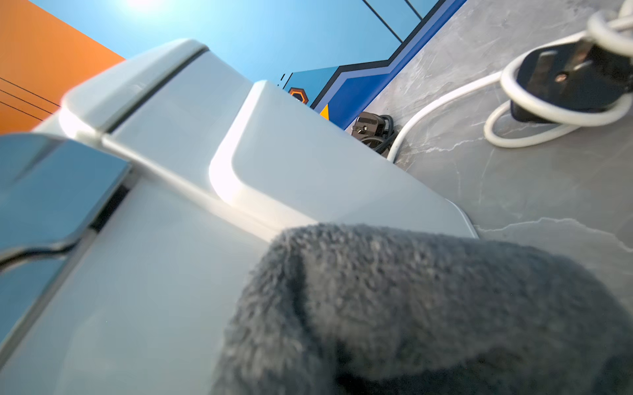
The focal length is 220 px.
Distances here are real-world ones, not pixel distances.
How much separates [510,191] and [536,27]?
160mm

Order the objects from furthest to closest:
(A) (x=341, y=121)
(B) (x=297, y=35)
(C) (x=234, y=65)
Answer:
(A) (x=341, y=121)
(C) (x=234, y=65)
(B) (x=297, y=35)

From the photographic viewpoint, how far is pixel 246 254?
7.6 cm

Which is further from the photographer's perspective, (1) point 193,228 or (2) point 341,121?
(2) point 341,121

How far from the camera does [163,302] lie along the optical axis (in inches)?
2.53

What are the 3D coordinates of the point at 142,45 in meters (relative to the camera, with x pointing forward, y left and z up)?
(0.405, 0.307, 0.252)

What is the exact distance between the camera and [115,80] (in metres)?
0.09

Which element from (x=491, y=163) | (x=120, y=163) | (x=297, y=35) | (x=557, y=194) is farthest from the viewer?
(x=297, y=35)

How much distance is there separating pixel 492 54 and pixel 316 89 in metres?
0.28

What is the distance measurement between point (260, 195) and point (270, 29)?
1.323 ft

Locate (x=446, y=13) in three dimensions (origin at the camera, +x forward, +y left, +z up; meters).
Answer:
(0.344, -0.213, 0.261)

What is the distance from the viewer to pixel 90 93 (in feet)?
0.26

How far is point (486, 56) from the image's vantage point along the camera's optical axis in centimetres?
24.3

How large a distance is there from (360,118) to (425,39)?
0.18 m

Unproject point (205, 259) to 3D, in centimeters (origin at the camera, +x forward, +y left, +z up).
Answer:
(7.1, 3.3, -2.0)

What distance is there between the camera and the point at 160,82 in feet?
0.30

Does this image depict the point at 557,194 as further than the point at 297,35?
No

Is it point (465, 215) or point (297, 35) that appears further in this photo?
point (297, 35)

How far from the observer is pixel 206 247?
0.07 metres

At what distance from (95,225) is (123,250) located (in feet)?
0.04

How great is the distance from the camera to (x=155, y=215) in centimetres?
7.2

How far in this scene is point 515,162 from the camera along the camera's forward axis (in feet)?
0.58

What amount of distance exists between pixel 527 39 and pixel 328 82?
289mm
